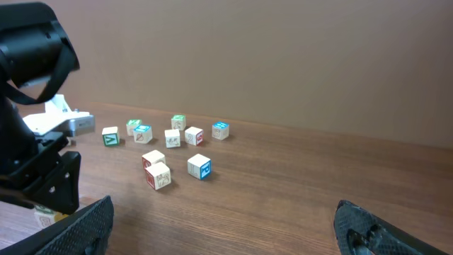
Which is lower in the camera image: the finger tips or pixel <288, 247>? Pixel <288, 247>
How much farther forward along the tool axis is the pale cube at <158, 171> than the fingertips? Approximately 0.236 metres
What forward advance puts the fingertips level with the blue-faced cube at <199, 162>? Approximately 0.265 metres
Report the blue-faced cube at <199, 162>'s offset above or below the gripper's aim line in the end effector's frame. 0.151 metres down
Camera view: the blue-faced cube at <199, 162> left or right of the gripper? Left
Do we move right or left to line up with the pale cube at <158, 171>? Left
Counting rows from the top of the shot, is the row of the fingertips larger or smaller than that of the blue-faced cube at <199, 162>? Larger
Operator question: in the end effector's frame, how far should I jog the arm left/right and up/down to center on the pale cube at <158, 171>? 0.109 metres left, 0.149 metres down
